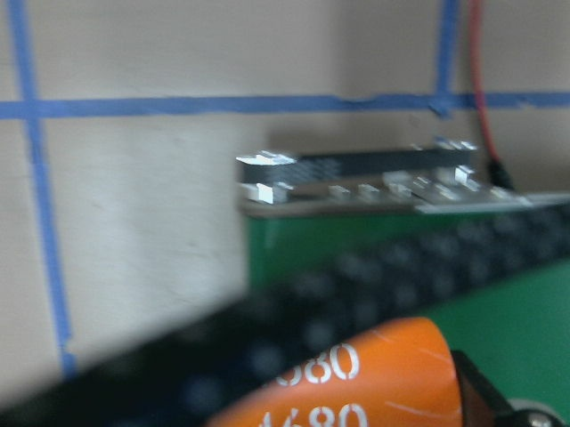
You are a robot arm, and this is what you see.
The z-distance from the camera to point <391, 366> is 11cm.
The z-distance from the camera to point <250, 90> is 24cm.
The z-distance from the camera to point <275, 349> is 12cm.
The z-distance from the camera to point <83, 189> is 25cm.
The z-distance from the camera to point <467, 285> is 17cm.
